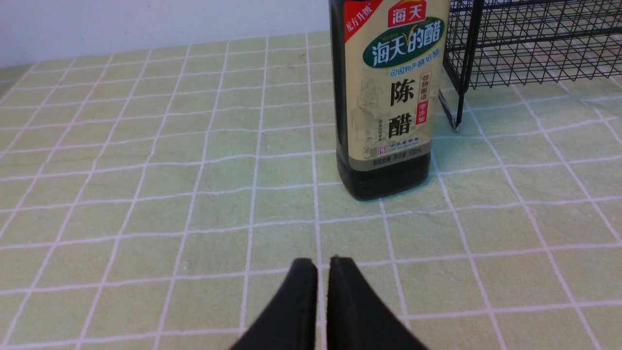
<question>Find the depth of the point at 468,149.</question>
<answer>Estimated at 363 millimeters.</answer>
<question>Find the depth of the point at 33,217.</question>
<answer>Estimated at 339 millimeters.</answer>
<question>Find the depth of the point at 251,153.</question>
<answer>Estimated at 380 millimeters.</answer>
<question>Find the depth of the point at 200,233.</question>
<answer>Estimated at 315 millimeters.</answer>
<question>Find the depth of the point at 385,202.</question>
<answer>Estimated at 325 millimeters.</answer>
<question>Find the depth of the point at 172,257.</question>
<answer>Estimated at 301 millimeters.</answer>
